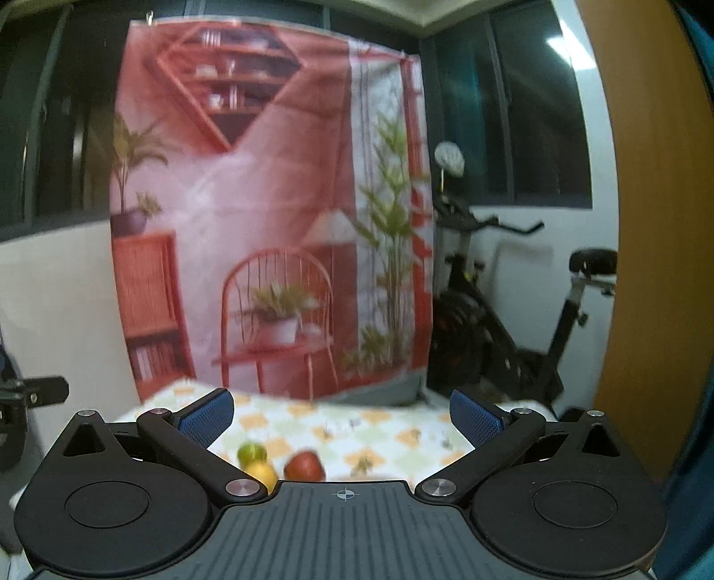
Query: How far apart are point (85, 193) and point (374, 103) in real space, point to point (centimeters)?
Result: Approx. 125.5 cm.
Query: Would you say point (163, 334) or point (374, 103) is farther from the camera?
Result: Point (374, 103).
Query: How far does the camera sit from point (497, 419) (centimeters)?
Result: Approx. 9.2 cm.
Query: Measure point (402, 135) to point (586, 372), straight line. [centimeters]
Result: Approx. 129.5 cm.
